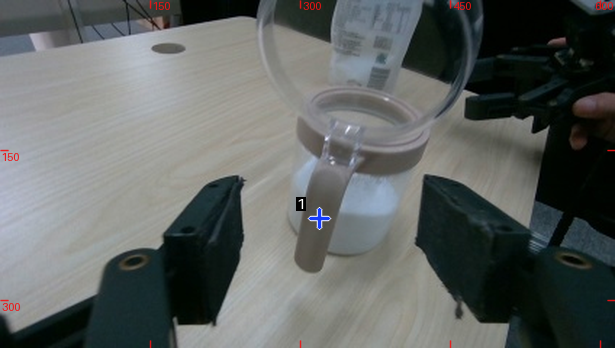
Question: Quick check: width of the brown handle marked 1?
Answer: approx. 1.6 cm

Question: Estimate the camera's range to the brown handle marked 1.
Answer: approx. 15.2 cm

